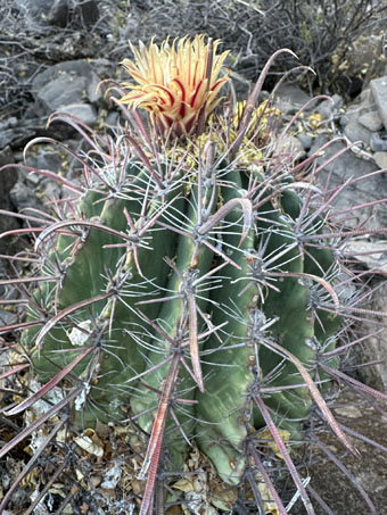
Q: How far are the rock at (65, 86) and the green cactus body at (230, 358) from each other? [centimetres]
A: It comes to 53.8 cm.
Q: Say the depth of the green cactus body at (230, 358). [centimetres]
A: I'd say 49.0 cm.
Q: If you measured from the camera, would the orange flower or the rock at (65, 86) be closer?
A: That would be the orange flower.
Q: How much distance separates the camera from point (244, 301)? [centimetres]
A: About 48.3 cm from the camera.
Q: In this picture, how far from the camera is point (138, 281)? [centimetres]
A: Point (138, 281) sits about 48.8 cm away.
Q: I'd like the distance from the camera to point (301, 338). [centimetres]
A: Somewhere near 50.5 cm.
Q: I'd like to know the distance between point (294, 425) and the orange flower at (175, 82). [centimetres]
A: About 23.4 cm.
Q: Find the distance between point (294, 425) and the camera. [centimetres]
A: It's roughly 52.2 cm from the lens.
